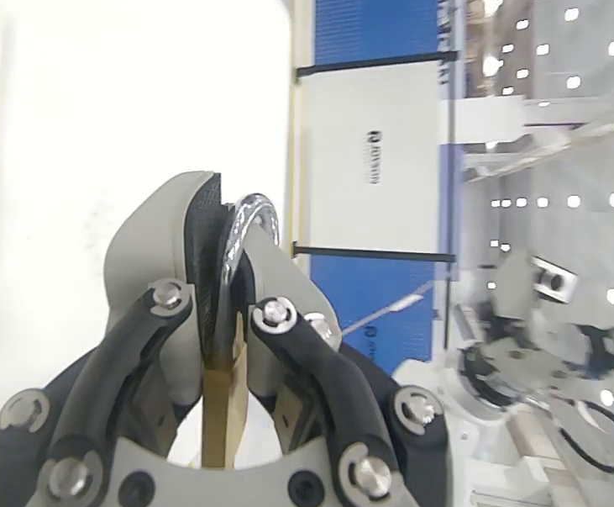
<question>Camera distance of the spot at pixel <391, 356> (m)?</question>
<answer>About 3.4 m from the camera.</answer>
<question>What's the camera's distance to the spot at pixel <32, 227> (m)?</question>
<answer>It's roughly 0.2 m from the lens.</answer>
<question>depth from camera for the spot at pixel <411, 239>
Measure in m.</question>
<answer>It's about 3.2 m away.</answer>
<question>I want the depth gap: how far behind the spot at pixel <13, 283> is the spot at pixel <386, 245> (m)?</question>
<answer>Something like 3.0 m.</answer>
<question>What is the distance between the camera and the spot at pixel <373, 291> (m)?</question>
<answer>I'd say 3.3 m.</answer>
<question>Where along the depth axis is the spot at pixel <337, 82>, counting from the camera (m)?</question>
<answer>3.1 m from the camera.</answer>
